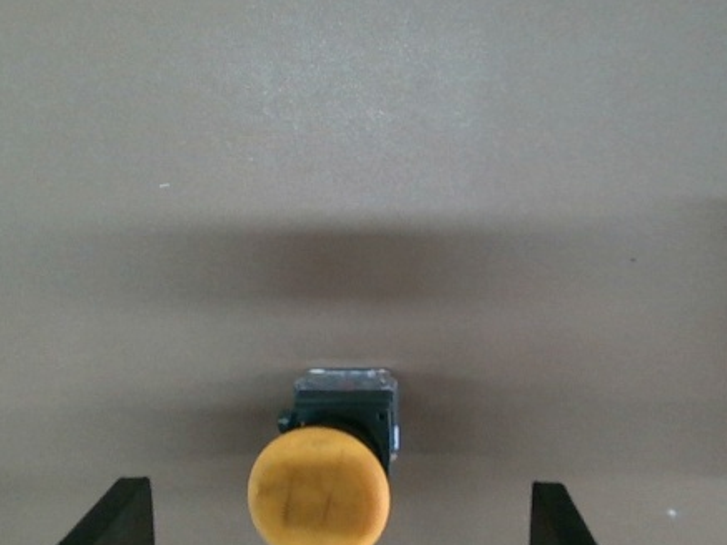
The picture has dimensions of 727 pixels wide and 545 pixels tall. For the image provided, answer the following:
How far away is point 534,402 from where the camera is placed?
25.1 cm

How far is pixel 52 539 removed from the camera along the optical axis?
0.26 meters

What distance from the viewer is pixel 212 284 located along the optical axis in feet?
0.81

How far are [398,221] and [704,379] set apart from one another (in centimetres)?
13.6

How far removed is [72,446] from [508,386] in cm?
17.2

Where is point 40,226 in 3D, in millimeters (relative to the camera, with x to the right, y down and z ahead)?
(-120, -17, 244)

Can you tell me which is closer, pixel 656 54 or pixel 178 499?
pixel 656 54

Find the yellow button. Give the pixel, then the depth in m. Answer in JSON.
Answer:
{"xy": [323, 492], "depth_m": 0.174}

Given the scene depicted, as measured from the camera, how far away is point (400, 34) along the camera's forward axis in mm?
232

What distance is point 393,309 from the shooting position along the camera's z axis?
24.6cm

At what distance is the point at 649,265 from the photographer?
24.2 cm

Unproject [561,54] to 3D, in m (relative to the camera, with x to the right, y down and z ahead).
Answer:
(0.073, -0.080, 0.232)

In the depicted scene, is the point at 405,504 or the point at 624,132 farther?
the point at 405,504

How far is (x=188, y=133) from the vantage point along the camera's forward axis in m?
0.24

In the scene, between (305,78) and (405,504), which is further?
(405,504)

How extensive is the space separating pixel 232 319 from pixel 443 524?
118 millimetres

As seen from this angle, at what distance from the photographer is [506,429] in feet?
0.83

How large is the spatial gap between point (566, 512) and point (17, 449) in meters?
0.22
